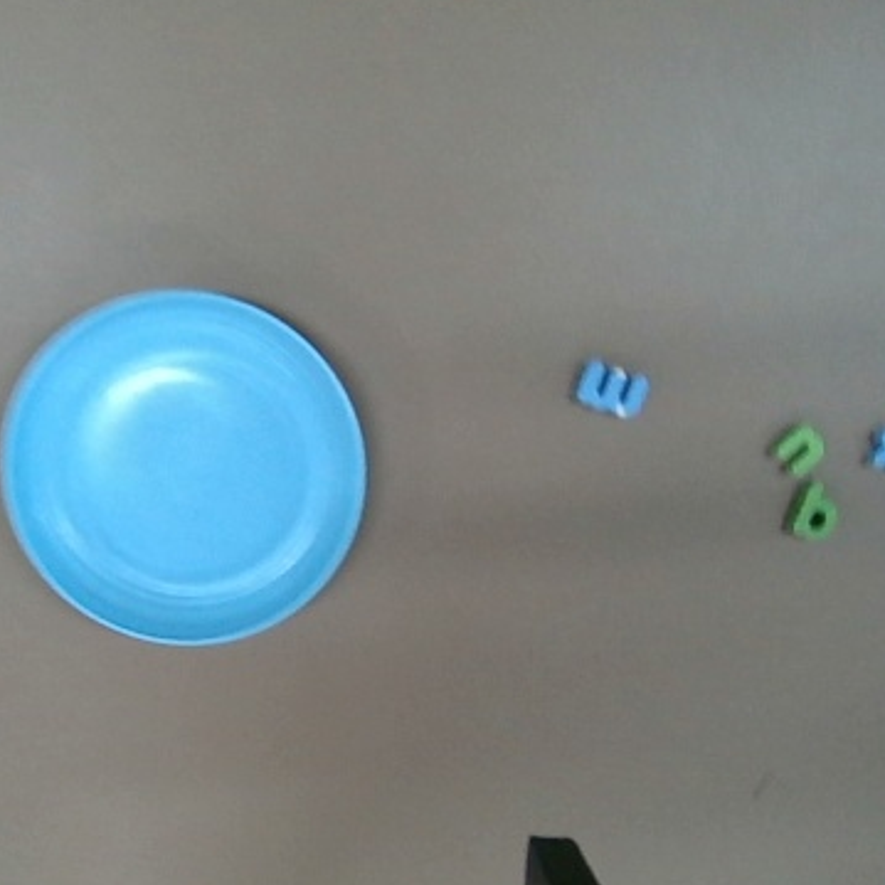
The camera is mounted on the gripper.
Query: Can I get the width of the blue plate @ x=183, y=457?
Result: Around 20.0cm.
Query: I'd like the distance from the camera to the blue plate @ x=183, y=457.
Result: Around 54.8cm.
